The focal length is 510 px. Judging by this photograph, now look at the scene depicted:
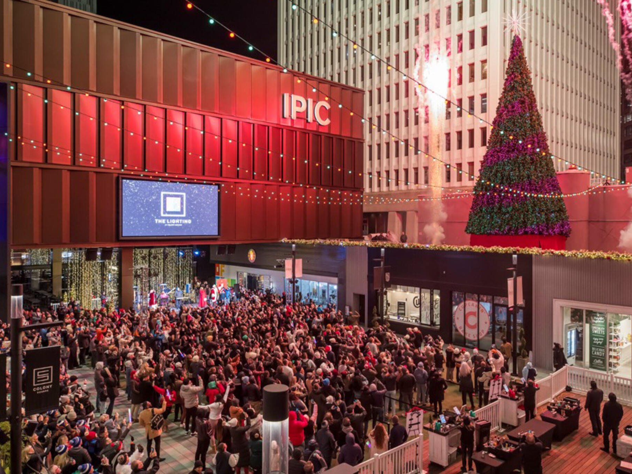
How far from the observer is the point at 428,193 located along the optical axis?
49.7 m

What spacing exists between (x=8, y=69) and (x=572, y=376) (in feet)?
90.3

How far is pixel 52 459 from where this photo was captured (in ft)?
32.3

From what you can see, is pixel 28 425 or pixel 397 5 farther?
pixel 397 5

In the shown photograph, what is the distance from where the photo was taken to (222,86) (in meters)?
32.6

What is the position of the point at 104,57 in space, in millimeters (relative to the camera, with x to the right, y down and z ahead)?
(-11170, -9556, 28003)

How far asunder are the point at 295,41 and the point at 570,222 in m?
55.7

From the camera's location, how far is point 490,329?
865 inches

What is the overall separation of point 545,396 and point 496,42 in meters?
36.6

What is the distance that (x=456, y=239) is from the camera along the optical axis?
2972 cm

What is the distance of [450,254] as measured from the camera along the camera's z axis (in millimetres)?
23451

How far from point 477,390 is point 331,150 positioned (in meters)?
25.3

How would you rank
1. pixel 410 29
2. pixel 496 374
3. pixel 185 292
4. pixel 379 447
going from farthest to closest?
pixel 410 29, pixel 185 292, pixel 496 374, pixel 379 447

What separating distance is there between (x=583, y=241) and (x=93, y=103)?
86.3 ft

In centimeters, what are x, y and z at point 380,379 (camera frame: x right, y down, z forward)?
(190, 415, 1465)

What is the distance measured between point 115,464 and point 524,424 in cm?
946

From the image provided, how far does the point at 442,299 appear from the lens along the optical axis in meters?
24.0

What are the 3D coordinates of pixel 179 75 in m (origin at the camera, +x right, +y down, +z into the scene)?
(-8.00, -9.58, 30.79)

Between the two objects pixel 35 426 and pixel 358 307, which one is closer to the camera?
pixel 35 426

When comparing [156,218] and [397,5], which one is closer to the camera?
[156,218]

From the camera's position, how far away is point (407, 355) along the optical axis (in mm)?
16402

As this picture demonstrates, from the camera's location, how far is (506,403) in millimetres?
13260

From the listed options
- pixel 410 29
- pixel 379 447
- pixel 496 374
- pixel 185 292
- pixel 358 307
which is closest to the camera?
pixel 379 447
